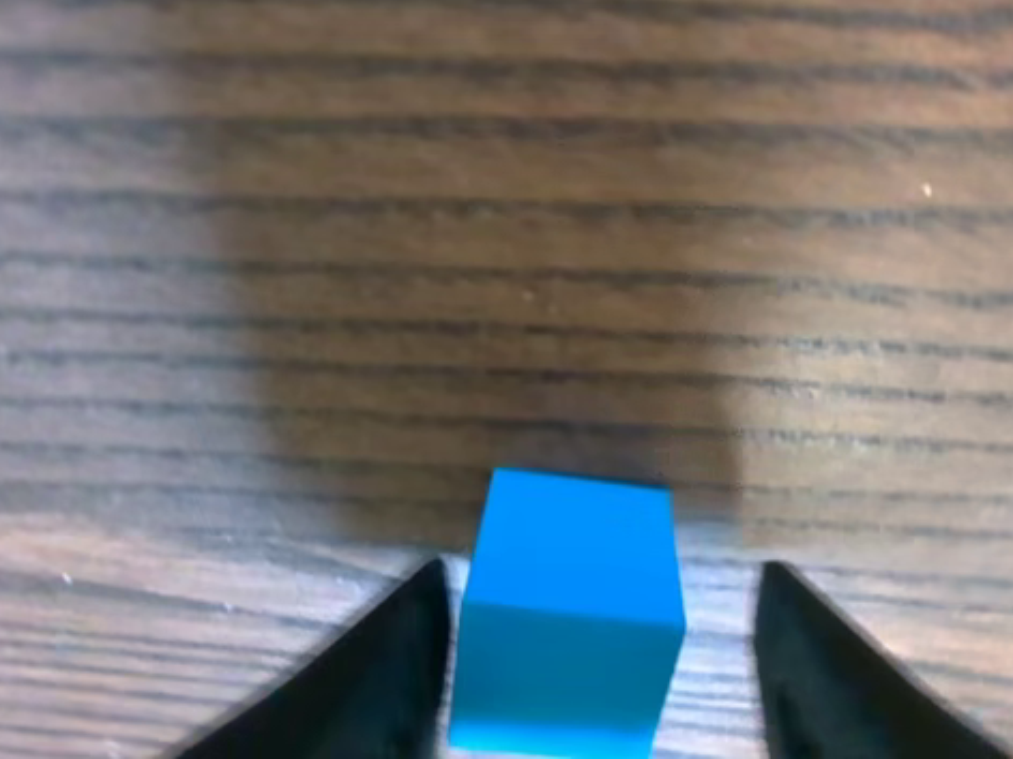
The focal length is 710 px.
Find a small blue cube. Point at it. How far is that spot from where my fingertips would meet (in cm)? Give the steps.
Where the fingertips would meet: pixel (603, 596), depth: about 9.9 cm
Small blue cube: pixel (574, 616), depth: about 8.0 cm
Ahead = object depth - fingertip depth = 8.0 - 9.9 = -1.9 cm
Right of the fingertips: about -0.3 cm
Down from the fingertips: about -0.4 cm
Total distance = sqrt(ahead^2 + right^2 + down^2) = sqrt((-1.9)^2 + (-0.3)^2 + (-0.4)^2) = 2.0 cm
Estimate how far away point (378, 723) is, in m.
0.06
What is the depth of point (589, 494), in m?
0.10
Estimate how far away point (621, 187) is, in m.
0.09
